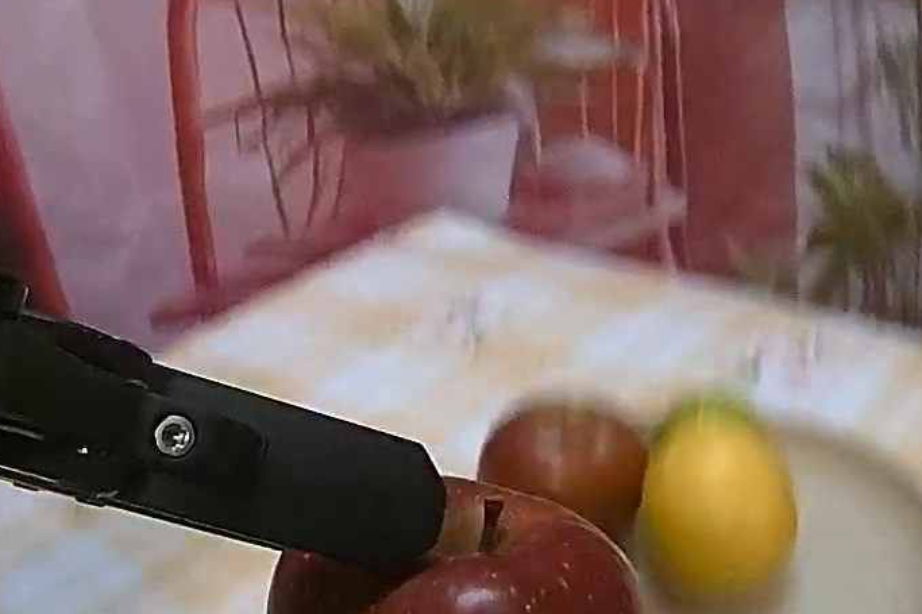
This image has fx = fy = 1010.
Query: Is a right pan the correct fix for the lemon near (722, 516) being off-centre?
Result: yes
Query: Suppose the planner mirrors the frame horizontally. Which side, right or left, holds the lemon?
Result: left
